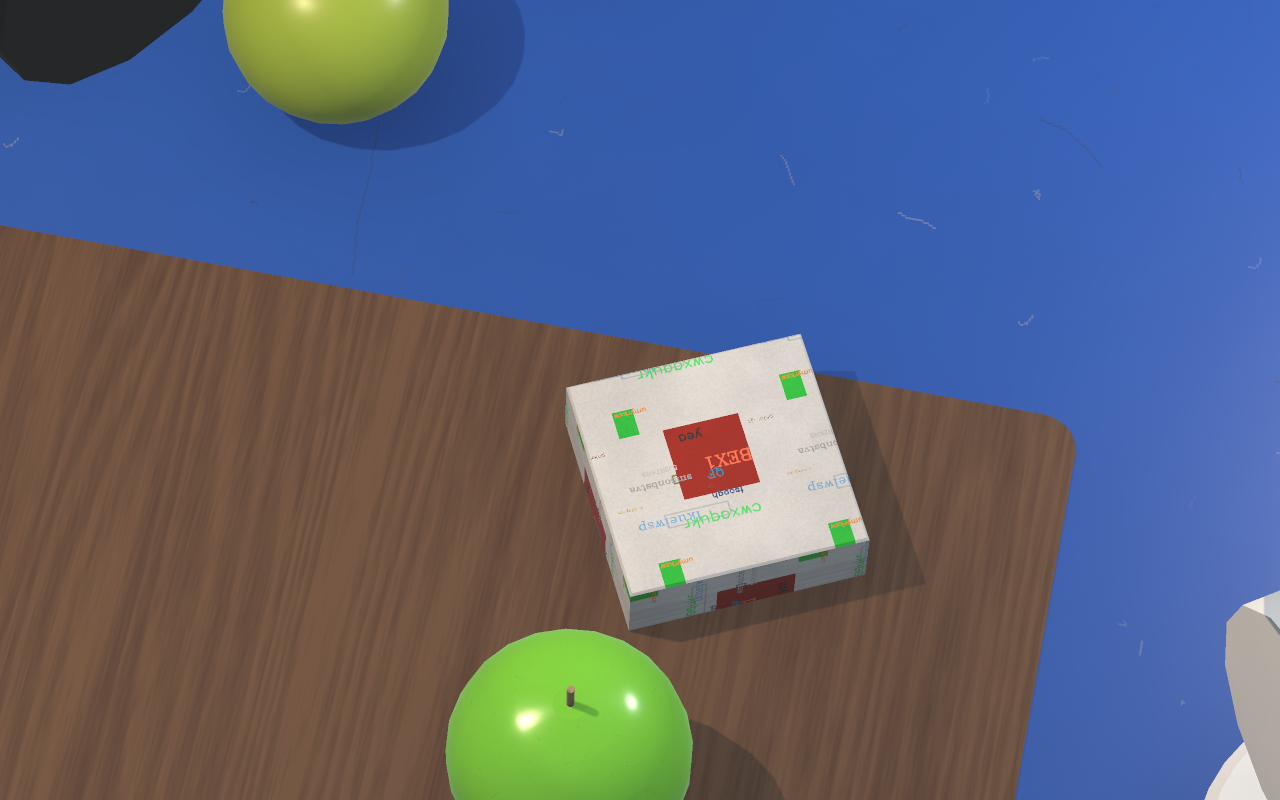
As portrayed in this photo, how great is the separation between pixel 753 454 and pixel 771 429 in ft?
0.037

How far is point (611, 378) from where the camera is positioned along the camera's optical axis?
171.5 cm

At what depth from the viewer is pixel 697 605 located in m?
1.696

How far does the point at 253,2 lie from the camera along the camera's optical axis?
174.4 centimetres

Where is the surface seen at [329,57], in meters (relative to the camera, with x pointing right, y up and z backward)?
(-0.105, 0.116, -1.738)

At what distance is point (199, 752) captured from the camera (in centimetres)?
167.4

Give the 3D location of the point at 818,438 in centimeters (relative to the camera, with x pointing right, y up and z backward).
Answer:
(5.9, -1.3, -170.5)

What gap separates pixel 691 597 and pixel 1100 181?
0.223 m

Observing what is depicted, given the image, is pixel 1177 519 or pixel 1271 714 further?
pixel 1177 519

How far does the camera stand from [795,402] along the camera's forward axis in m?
1.712

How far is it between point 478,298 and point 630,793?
226mm

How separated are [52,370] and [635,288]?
200 mm

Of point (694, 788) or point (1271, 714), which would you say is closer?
point (1271, 714)

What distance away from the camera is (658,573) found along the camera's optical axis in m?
1.680

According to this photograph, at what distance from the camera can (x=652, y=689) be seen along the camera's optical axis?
161.9 centimetres

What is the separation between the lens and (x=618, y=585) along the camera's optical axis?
169.8cm
